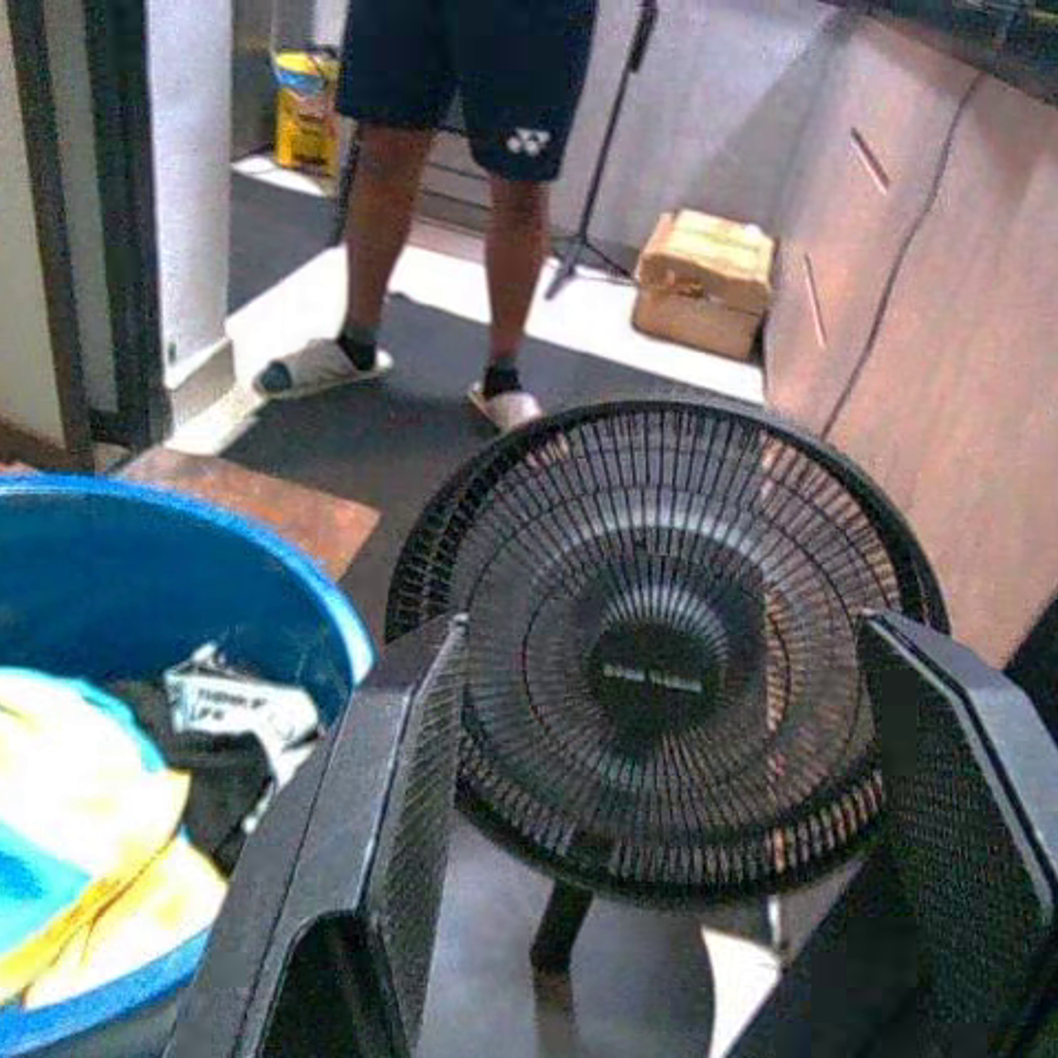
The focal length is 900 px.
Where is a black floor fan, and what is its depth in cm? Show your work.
Position in the image: (664, 567)
Opposite edges: (580, 409), (780, 892)
Size in pixels = √((780 - 580)² + (892 - 409)²) = 523 px
True size ≈ 30.6 cm
Depth = focal length · true size / size in pixels = 900 · 30.6 / 523 = 52.7 cm
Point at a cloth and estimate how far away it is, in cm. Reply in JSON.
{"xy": [27, 869], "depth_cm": 35.6}
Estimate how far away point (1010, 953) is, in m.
0.07
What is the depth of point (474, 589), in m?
0.53
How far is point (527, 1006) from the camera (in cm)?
81.0
